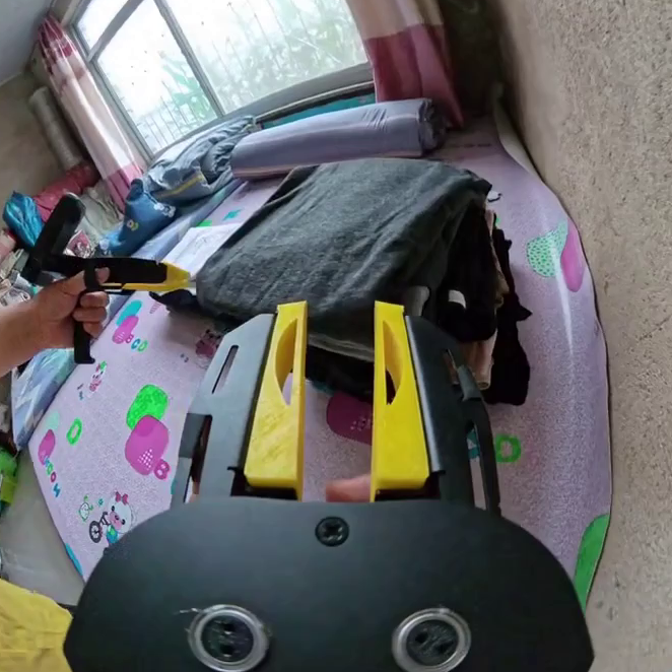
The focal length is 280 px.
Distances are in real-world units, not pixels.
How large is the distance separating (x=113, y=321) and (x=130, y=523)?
884 mm

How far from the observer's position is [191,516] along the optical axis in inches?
1.91

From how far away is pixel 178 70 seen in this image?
4.457ft

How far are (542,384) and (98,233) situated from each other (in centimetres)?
346.8

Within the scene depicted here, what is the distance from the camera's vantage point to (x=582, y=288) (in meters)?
0.428

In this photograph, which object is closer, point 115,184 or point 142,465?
point 142,465

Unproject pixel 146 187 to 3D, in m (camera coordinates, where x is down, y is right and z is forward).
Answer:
(-0.870, -1.145, 1.334)

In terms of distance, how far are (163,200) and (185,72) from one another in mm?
1180

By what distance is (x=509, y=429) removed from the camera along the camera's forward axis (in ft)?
1.239

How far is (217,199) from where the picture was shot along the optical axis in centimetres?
128.5

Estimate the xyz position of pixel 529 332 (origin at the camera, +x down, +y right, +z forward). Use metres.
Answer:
(0.000, 0.340, 0.436)

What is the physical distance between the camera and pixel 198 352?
27.24 inches

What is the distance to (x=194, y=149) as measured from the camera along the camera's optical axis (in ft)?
4.158

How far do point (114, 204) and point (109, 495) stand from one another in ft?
10.301

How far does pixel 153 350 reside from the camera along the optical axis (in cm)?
76.4

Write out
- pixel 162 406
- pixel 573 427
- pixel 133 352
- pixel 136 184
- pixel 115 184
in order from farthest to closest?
pixel 115 184
pixel 136 184
pixel 133 352
pixel 162 406
pixel 573 427

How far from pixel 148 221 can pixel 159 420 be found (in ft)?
4.023

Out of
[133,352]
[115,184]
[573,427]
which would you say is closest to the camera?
[573,427]

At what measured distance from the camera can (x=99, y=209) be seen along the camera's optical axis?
222.9 centimetres

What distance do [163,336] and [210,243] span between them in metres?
0.326

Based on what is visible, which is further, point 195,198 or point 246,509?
point 195,198

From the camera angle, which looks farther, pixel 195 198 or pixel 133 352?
pixel 195 198

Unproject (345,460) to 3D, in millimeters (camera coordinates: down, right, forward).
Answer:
(199, 16, 435)
